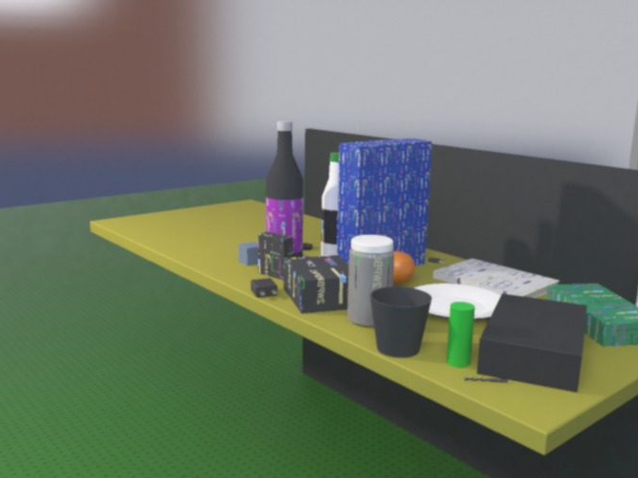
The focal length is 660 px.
**Question:** how far away is the box at x=273, y=253 from the camera in this shot
I need it in meters. Format: JSON
**Answer:** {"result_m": 1.30}

**Question:** how far away is the charger at x=263, y=287 from the camera in this shot
I need it in meters. Format: JSON
**Answer:** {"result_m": 1.20}

**Question:** how far away is the bottle at x=285, y=192 from the camera in this shot
I need it in meters. Format: JSON
**Answer:** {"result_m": 1.31}

**Question:** how far away is point x=327, y=419 from the camera in this shot
I need it in meters. Format: JSON
**Answer:** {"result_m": 2.08}

**Question:** how far away is point x=80, y=404 from the camera in this shot
I need it in meters. Format: JSON
**Answer:** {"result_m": 2.15}

